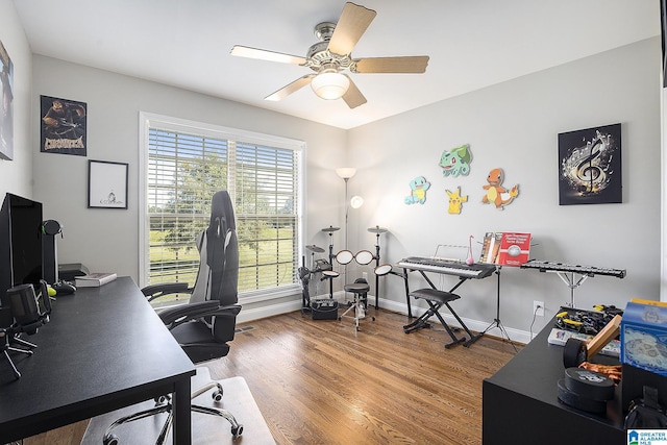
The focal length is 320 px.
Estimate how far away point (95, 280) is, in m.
2.145
